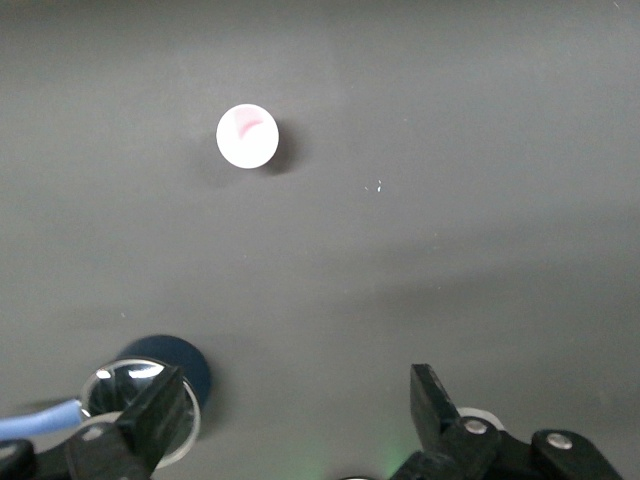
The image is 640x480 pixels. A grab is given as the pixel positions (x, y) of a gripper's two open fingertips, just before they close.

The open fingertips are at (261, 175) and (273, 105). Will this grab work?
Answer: Yes

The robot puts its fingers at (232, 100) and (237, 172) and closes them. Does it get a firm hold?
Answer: Yes

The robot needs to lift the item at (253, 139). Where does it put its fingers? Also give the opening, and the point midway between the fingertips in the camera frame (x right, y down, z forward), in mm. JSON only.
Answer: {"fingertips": [[245, 170], [260, 103]], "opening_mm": 90, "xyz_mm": [-94, -143, 518]}

